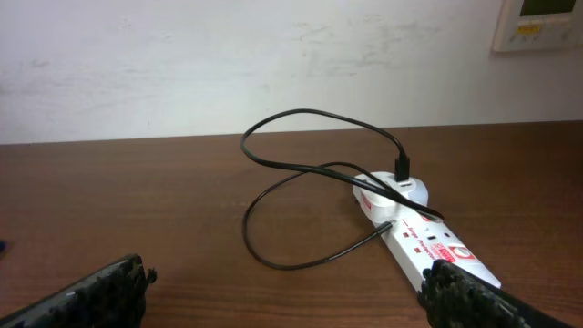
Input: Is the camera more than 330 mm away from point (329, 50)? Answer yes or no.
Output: yes
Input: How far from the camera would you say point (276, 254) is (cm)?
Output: I'd say 32.9 cm.
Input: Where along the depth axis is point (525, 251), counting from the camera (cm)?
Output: Looks like 30.6 cm.
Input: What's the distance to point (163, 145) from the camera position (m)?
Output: Estimated at 0.617 m.
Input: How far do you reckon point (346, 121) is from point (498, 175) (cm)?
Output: Just about 27.2 cm.
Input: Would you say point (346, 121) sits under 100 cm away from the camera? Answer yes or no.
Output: yes
